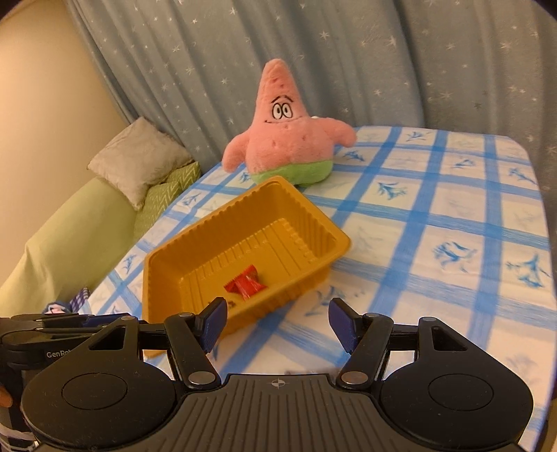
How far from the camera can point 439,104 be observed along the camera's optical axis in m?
0.50

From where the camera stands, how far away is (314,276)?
30.1 cm

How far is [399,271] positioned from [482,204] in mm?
184

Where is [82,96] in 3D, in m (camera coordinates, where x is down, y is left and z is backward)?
(-0.882, 1.196, -1.065)

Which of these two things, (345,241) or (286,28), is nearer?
(345,241)

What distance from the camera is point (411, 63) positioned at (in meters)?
0.43

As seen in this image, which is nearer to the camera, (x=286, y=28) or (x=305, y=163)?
(x=305, y=163)

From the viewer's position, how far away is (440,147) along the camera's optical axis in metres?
0.44

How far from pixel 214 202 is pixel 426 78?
0.61 meters

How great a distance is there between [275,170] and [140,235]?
94.2 cm

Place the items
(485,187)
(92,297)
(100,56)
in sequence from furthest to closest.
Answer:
(100,56), (92,297), (485,187)

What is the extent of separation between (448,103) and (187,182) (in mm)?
1040

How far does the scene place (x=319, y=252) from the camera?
34.2cm

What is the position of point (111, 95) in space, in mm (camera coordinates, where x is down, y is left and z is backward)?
(-879, 1010, -1153)

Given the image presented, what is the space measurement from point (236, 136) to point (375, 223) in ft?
0.95

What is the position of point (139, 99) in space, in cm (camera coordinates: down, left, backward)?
(-79.2, 77.6, -115.0)

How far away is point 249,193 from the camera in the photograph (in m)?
0.42

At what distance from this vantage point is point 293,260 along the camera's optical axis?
36.9cm

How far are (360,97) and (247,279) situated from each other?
1.927 ft

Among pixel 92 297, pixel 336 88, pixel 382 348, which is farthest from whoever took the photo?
pixel 336 88

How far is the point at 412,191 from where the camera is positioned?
0.38m

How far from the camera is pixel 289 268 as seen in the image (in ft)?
1.19

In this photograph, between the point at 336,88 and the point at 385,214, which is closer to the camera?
the point at 385,214
